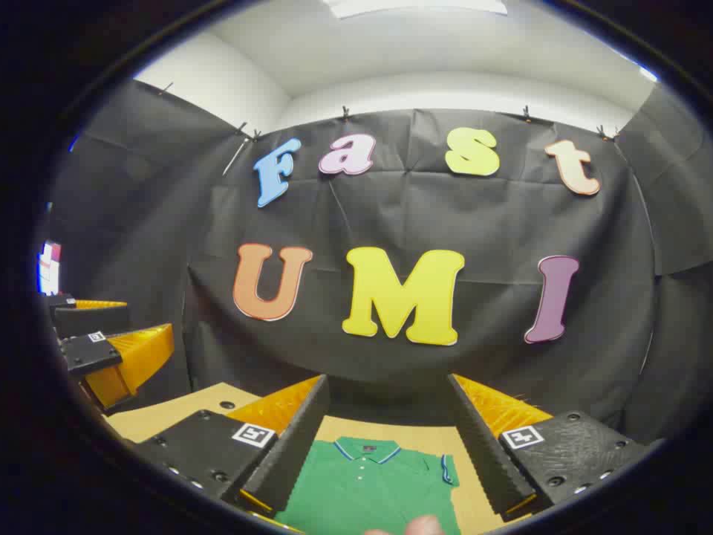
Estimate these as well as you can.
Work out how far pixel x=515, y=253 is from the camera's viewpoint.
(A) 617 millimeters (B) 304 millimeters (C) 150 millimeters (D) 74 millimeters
(A) 617 millimeters
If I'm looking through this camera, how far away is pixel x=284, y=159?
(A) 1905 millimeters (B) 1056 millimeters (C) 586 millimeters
(B) 1056 millimeters
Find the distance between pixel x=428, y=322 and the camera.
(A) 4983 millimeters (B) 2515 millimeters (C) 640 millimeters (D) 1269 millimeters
(C) 640 millimeters
